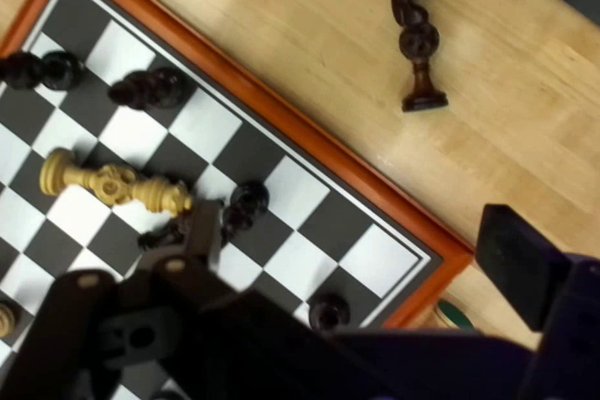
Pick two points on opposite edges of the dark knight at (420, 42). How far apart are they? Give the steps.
Actual size ≈ 2.6 cm
Endpoints: (398, 45), (440, 40)
Size in pixels = √((440 - 398)² + (45 - 40)²) = 42 px
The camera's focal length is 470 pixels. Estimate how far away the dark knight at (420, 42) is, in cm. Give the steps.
Distance = focal length × actual size / size in pixels = 470 × 2.6 / 42 = 29.1 cm
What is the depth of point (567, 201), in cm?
33.3
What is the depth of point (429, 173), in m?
0.344
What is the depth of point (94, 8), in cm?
34.3
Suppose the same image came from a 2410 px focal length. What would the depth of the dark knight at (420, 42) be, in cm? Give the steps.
Distance = focal length × actual size / size in pixels = 2410 × 2.6 / 42 = 149.2 cm
